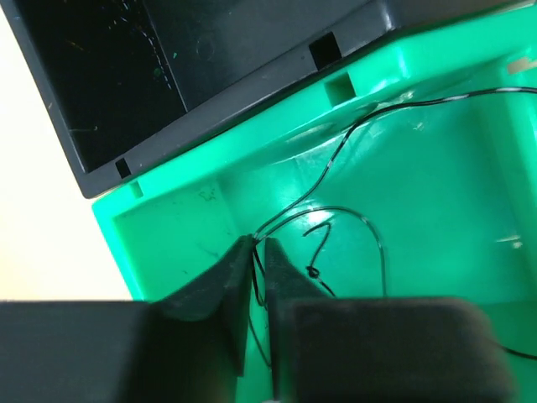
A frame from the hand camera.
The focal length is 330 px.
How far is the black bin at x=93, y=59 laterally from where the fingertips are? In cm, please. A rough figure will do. 8 centimeters to the left
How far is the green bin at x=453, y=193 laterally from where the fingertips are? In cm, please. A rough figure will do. 9 centimeters to the right
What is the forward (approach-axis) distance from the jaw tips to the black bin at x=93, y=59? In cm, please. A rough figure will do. approximately 7 centimeters
